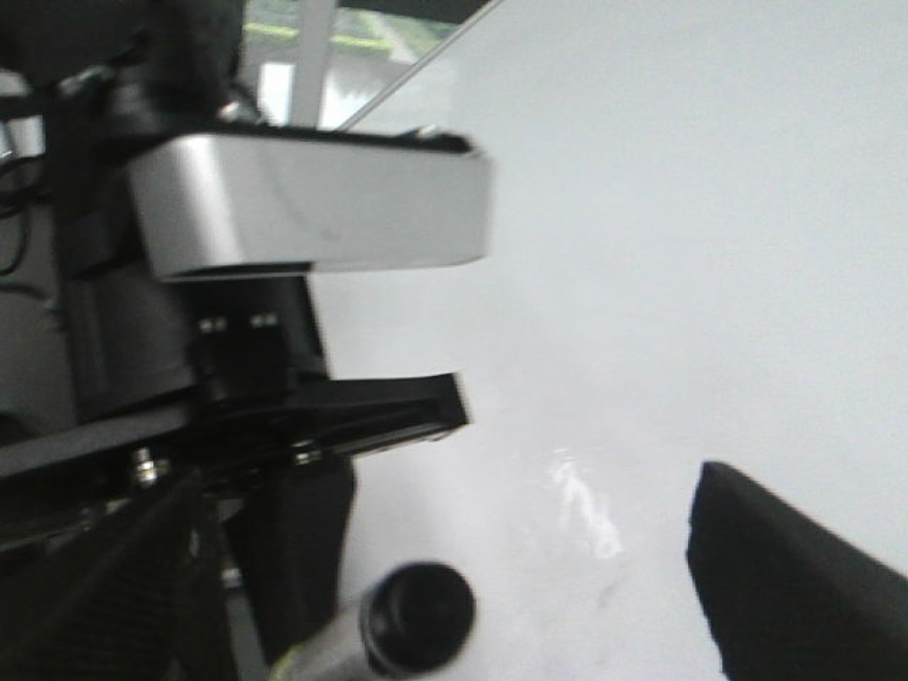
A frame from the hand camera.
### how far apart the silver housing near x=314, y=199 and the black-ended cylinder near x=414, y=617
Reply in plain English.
The actual distance between the silver housing near x=314, y=199 and the black-ended cylinder near x=414, y=617 is close to 7.3 centimetres.

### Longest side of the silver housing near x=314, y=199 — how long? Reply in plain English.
Lengthwise, the silver housing near x=314, y=199 comes in at around 6.9 centimetres.

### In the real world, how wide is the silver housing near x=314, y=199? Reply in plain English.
Side to side, the width of the silver housing near x=314, y=199 is about 2.5 centimetres.

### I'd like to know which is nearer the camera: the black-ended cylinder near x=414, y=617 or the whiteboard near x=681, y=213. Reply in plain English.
Between the black-ended cylinder near x=414, y=617 and the whiteboard near x=681, y=213, the lens is nearest to the black-ended cylinder.

